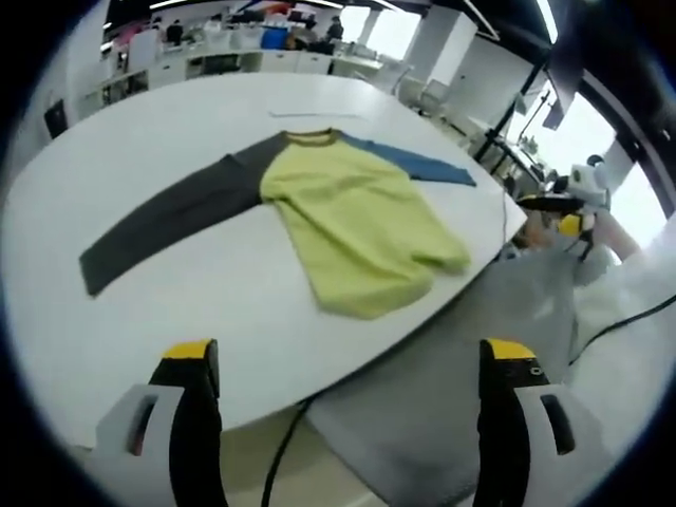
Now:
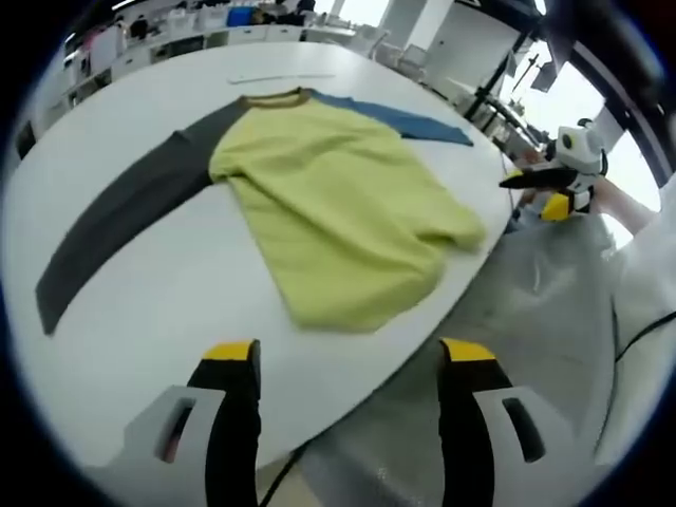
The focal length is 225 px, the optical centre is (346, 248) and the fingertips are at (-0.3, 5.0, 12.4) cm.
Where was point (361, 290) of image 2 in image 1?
[368, 291]
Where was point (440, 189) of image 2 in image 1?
[437, 224]
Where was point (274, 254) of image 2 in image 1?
[308, 259]
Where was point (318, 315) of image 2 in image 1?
[336, 304]
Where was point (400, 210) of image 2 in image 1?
[402, 238]
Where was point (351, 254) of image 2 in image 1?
[362, 265]
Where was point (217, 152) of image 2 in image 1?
[265, 179]
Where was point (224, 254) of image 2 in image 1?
[271, 255]
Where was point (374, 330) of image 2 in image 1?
[374, 319]
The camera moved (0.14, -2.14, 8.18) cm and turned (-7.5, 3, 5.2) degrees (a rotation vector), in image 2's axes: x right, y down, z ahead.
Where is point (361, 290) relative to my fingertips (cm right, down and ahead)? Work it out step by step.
Same point in image 1: (368, 291)
Lens distortion: small
With the camera's turn undone = (368, 291) rotated by (7.5, -3, -5.2) degrees = (358, 259)
Disparity in y = 259 − 290 = -31 px
Pixels from centre = 259 − 248 = 11 px
Depth = (focal length × move down − pixels from centre × move ahead) / disparity = (225 × (-2.14) − 11 × 8.18) / (-31) = (-481.5 − 89.98) / (-31) = -571.48 / (-31) = 18.4 cm
Right of the camera = (x − centre x) × depth / focal length = (361 − 346) × 18.4 / 225 = 1.2 cm
Down from the camera = (y − centre y) × depth / focal length = (290 − 248) × 18.4 / 225 = 3.4 cm
From the fingertips = (right, down, depth) − fingertips = (1.2, 3.4, 18.4) − (-0.3, 5.0, 12.4) = (1.5, -1.6, 6.0) cm
Would closing now pinch that exact spot? no
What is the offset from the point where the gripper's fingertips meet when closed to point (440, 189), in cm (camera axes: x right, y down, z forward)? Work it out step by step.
Same point in image 1: (437, 224)
Lens distortion: too large to triangulate
Estimated depth ≈ 29.9 cm
Right of the camera ≈ 13.7 cm
Down from the camera ≈ -8.5 cm
From the fingertips = (right, down, depth) − fingertips = (13.7, -8.5, 29.9) − (-0.3, 5.0, 12.4) = (14.0, -13.5, 17.5) cm
Would closing now pinch that exact spot? no
